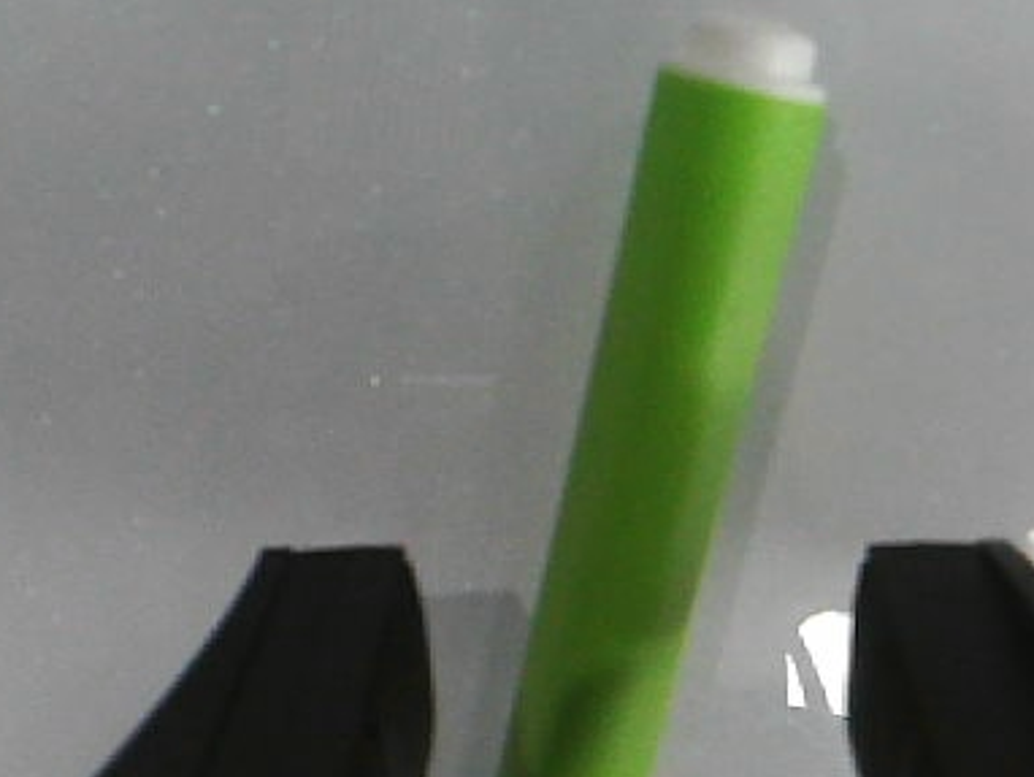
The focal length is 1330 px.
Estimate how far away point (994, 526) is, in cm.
13.6
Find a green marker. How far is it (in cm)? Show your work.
Position in the image: (737, 106)
Edges: (567, 484), (715, 518)
Size in the image = √((715 - 567)² + (518 - 484)²) = 152 px
Real size ≈ 1.4 cm
Depth = focal length × real size / size in the image = 1330 × 1.4 / 152 = 12.2 cm
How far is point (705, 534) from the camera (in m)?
0.126
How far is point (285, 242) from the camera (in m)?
0.135
